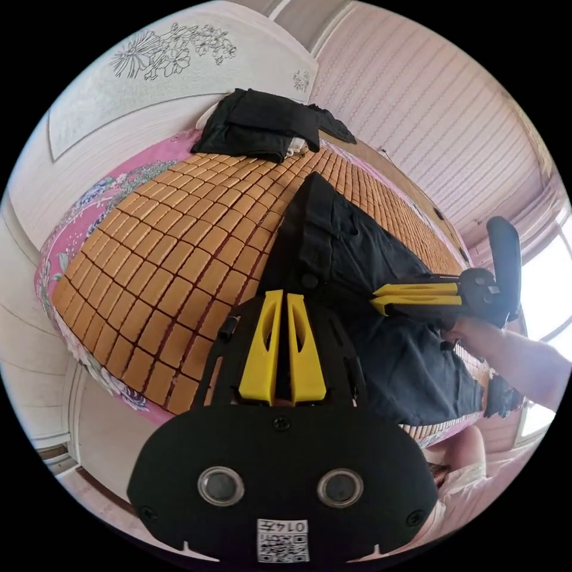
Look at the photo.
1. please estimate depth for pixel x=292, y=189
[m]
Estimated at 0.29 meters.
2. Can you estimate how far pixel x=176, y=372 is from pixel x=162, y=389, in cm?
Roughly 2 centimeters.
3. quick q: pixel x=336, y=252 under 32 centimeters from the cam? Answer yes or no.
yes
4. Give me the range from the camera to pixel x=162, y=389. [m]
I'd estimate 0.11 meters.
